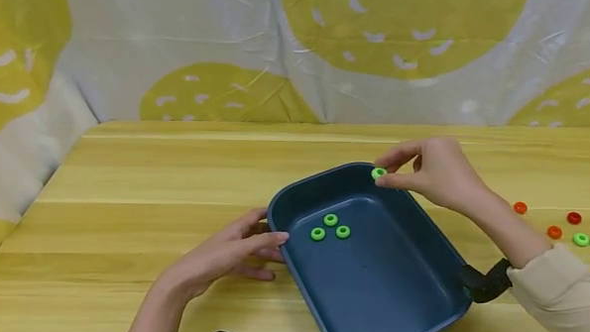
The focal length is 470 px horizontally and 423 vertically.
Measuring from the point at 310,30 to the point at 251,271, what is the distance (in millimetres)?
342

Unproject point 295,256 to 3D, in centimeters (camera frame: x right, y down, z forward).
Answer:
(0.3, 11.9, 59.2)

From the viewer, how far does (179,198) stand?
0.673 metres

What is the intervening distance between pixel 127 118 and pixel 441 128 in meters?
0.505

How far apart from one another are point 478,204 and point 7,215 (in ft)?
1.900

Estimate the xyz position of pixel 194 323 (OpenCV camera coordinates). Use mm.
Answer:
(-102, 181, 546)

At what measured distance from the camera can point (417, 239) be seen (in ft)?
1.884

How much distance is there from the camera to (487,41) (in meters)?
0.595

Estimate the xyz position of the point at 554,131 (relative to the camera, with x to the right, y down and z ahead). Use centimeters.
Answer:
(41.2, -5.8, 68.9)

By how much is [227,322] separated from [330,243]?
0.148 m

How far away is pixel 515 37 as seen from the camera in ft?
1.918

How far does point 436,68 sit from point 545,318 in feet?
1.299

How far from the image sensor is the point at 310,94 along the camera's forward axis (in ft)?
2.356

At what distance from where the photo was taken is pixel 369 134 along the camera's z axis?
74.8 cm

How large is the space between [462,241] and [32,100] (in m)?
0.596

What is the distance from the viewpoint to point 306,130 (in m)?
0.758

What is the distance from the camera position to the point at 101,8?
647 mm

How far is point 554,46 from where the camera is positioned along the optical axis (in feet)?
1.930
